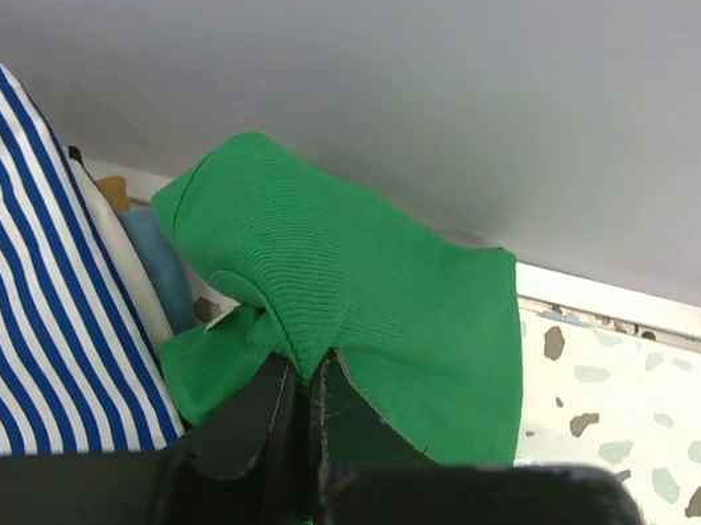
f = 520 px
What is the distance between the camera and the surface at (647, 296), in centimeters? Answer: 32.3 cm
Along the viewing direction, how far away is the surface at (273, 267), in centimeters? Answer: 13.6 cm
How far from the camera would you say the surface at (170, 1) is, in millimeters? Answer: 180 mm
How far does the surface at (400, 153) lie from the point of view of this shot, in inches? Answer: 9.5 in
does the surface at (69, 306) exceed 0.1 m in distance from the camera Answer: Yes
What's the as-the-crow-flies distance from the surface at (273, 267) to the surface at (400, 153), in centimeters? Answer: 12.6 cm
